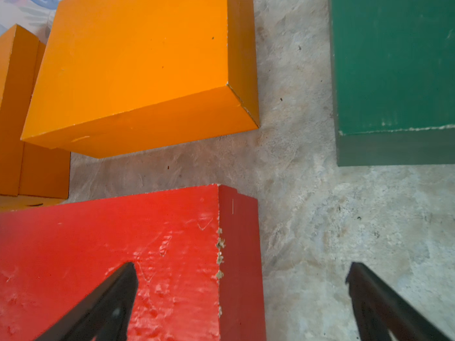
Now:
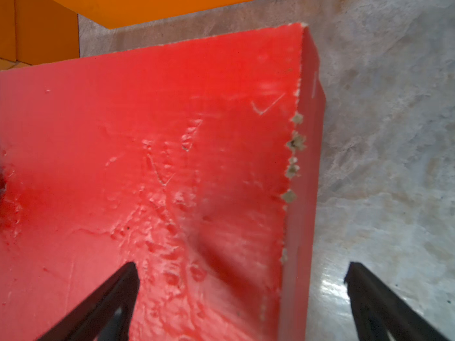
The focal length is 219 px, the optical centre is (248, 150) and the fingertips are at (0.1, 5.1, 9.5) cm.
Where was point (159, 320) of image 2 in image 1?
out of view
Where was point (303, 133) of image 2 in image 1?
[223, 238]
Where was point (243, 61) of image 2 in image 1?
[191, 202]
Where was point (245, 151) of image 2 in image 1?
[196, 252]
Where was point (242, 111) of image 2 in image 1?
[193, 229]
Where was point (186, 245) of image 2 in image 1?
[163, 322]
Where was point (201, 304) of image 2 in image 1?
out of view
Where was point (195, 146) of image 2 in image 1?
[167, 252]
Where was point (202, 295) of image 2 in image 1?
out of view
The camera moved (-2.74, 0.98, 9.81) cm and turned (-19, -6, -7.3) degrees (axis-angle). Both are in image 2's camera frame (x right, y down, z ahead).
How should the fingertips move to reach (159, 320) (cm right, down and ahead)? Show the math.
Same point in image 1: out of view, so can't triangulate
Depth ~ 11.9 cm
Right of the camera ~ -4.8 cm
Down from the camera ~ 8.7 cm
From the fingertips = (right, down, depth) - fingertips = (-4.8, 8.7, 11.9) - (0.1, 5.1, 9.5) = (-4.9, 3.6, 2.4) cm
Would the fingertips close on that exact spot? no
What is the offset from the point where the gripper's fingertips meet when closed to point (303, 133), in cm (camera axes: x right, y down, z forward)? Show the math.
Same point in image 1: (223, 238)
Lens distortion: small
With the camera's turn undone = (223, 238) rotated by (19, 6, 7.3) degrees = (241, 159)
Disparity in x = 241 - 303 = -62 px
Pixels from centre = 241 - 248 = -7 px
Depth = (focal length * move right - pixels from centre * move ahead) / disparity = (219 * (-2.74) - (-7) * 9.81) / (-62) = (-600.06 - (-68.67)) / (-62) = -531.39 / (-62) = 8.6 cm
Right of the camera = (x - centre x) * depth / focal length = (303 - 248) * 8.6 / 219 = 2.2 cm
Down from the camera = (y - centre y) * depth / focal length = (133 - 150) * 8.6 / 219 = -0.7 cm
From the fingertips = (right, down, depth) - fingertips = (2.2, -0.7, 8.6) - (0.1, 5.1, 9.5) = (2.1, -5.8, -0.9) cm
Would the fingertips close on that exact spot? no
